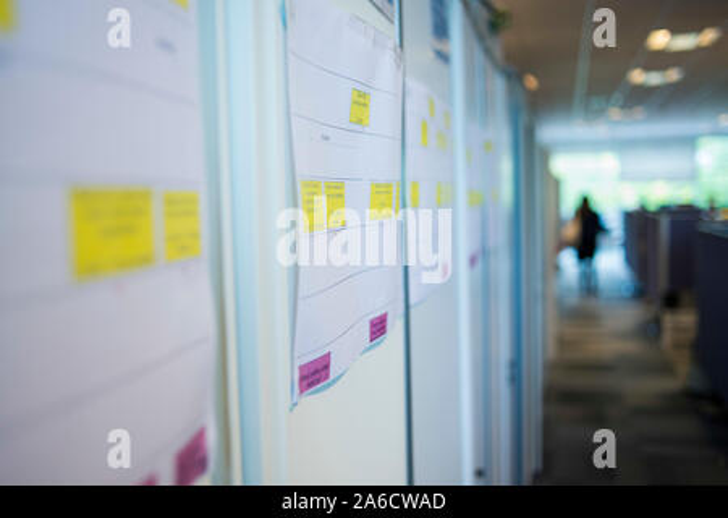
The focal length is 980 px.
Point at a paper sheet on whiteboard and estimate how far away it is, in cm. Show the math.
Pixel: (427, 178)
Edge pixels: (424, 84), (427, 295)
Apparent size = √((427 - 424)² + (295 - 84)²) = 211 px
True size ≈ 45.0 cm
Depth = focal length · true size / apparent size = 980 · 45.0 / 211 = 209.0 cm
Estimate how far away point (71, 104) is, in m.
1.10
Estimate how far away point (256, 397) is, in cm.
133.4
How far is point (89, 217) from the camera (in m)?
1.11
